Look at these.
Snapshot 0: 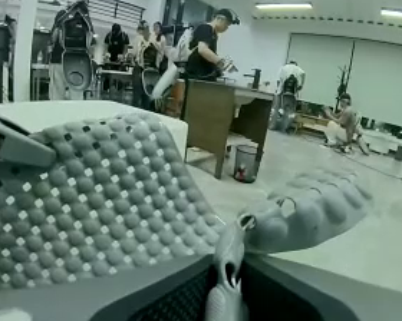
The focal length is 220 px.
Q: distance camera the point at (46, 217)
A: 255 mm
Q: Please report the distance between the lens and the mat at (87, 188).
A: 290 mm
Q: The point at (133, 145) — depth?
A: 334 mm
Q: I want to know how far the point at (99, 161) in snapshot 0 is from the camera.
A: 304 mm
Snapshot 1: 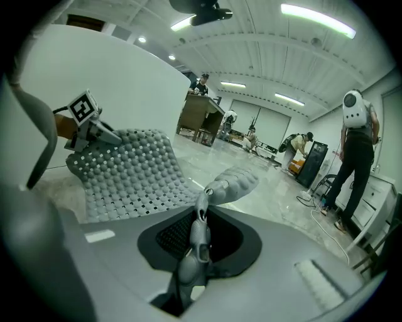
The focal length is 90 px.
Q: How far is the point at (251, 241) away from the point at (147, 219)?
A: 81 mm
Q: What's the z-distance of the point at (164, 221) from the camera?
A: 68 mm
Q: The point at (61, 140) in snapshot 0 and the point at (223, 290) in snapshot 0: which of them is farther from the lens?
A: The point at (61, 140) in snapshot 0
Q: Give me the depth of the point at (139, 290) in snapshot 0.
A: 74 mm
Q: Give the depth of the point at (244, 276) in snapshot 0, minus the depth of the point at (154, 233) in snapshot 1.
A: 44 mm
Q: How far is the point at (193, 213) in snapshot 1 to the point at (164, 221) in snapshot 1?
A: 36 mm
